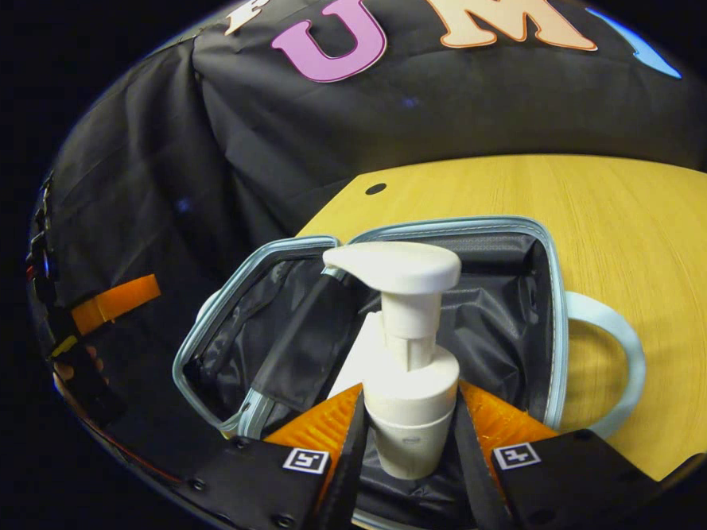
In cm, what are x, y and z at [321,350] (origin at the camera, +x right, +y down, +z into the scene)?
(-3.7, 10.0, 25.5)

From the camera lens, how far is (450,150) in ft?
1.832

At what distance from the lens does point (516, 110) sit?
1.273 ft

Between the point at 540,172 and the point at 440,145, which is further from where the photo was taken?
the point at 440,145

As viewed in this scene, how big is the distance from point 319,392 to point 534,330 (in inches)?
8.59

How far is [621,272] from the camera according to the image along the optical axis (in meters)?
0.177

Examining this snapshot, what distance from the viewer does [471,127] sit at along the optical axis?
480 mm

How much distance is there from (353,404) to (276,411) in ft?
0.516

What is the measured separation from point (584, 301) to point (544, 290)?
0.133 feet

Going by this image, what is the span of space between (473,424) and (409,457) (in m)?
0.053

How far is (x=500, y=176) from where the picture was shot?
0.440 meters

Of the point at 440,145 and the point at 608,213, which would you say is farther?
the point at 440,145

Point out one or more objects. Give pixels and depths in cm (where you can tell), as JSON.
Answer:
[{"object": "white pump bottle", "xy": [408, 358], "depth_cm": 9.1}, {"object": "open suitcase", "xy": [547, 303], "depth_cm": 15.9}, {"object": "yellow wooden table", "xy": [678, 247]}]

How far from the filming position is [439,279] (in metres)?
0.075

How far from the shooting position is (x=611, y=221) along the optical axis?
0.229 metres

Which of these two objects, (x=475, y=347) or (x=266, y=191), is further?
(x=266, y=191)

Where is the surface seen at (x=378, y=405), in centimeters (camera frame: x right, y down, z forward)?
(0.8, 6.6, 9.1)

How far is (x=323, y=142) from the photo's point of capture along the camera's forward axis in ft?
2.232
